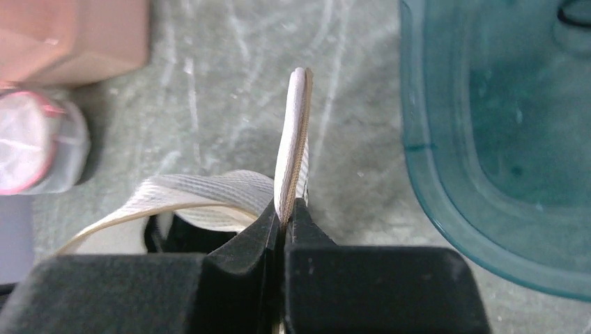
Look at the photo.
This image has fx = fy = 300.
> From the viewpoint of this shot, is the spot at pixel x=245, y=81 under 73 cm away? Write 1 for yes and 0 for no.
1
> I need the depth offset of the spot at pixel x=264, y=66 relative to the spot at pixel x=525, y=38, please. (Unit: centimeters) Number only.
11.7
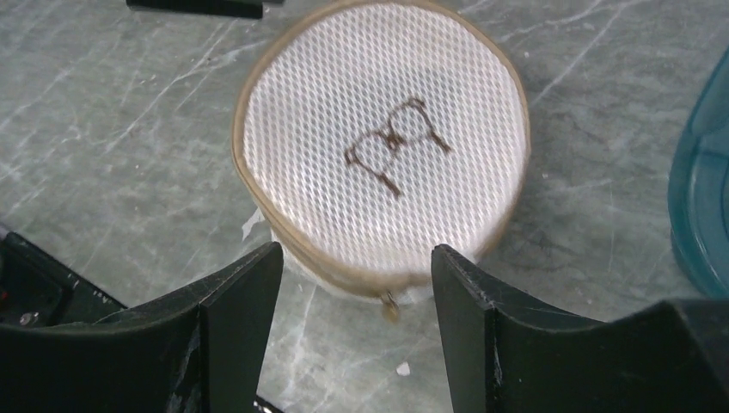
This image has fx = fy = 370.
> From the viewpoint of this shot, is the spot at pixel x=65, y=291 under 17 cm away? Write 1 for yes and 0 for no.
0
